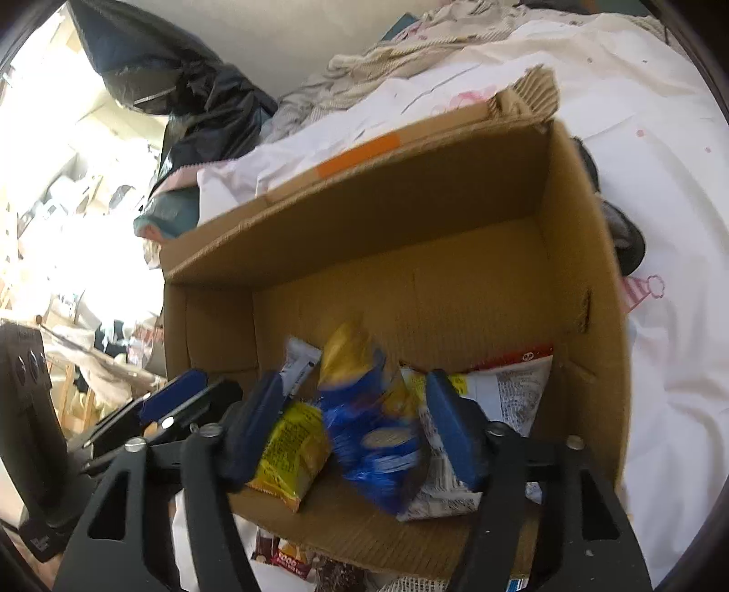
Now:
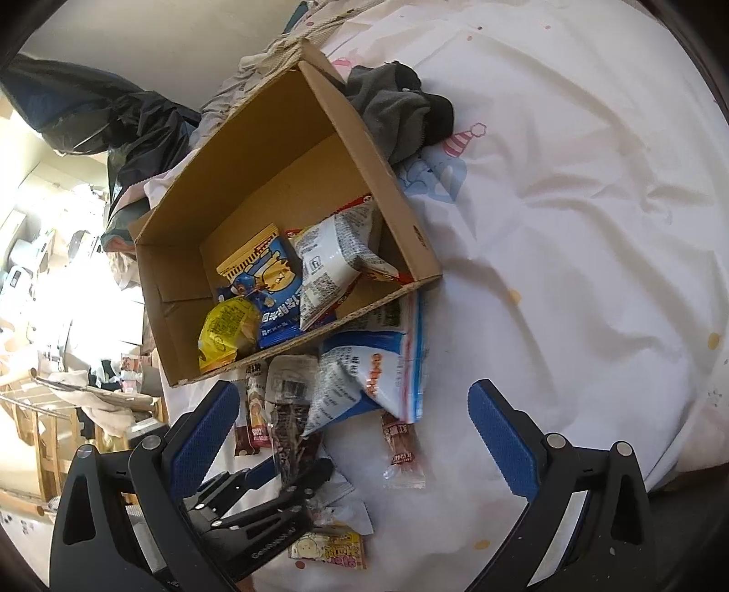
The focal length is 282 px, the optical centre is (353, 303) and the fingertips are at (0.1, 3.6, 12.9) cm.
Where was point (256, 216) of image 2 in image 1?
[351, 297]
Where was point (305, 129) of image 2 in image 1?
[472, 209]
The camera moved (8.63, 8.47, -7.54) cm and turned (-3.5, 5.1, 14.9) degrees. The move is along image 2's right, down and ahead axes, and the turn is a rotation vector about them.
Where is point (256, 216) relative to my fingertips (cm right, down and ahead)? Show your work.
Same point in image 1: (351, 297)
Lens distortion: too large to triangulate
Depth by eye ≈ 29.6 cm
Right of the camera ≈ -11.0 cm
Down from the camera ≈ -9.9 cm
From the fingertips = (right, down, depth) - fingertips = (-11.0, -9.9, 29.6) - (0.1, 3.6, 12.9) = (-11.1, -13.5, 16.7) cm
Between the fingers? no
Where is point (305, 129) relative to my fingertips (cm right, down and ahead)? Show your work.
Same point in image 1: (472, 209)
Lens distortion: too large to triangulate
Depth by eye ≈ 22.4 cm
Right of the camera ≈ -4.5 cm
Down from the camera ≈ -16.2 cm
From the fingertips = (right, down, depth) - fingertips = (-4.5, -16.2, 22.4) - (0.1, 3.6, 12.9) = (-4.6, -19.8, 9.5) cm
Between the fingers? no
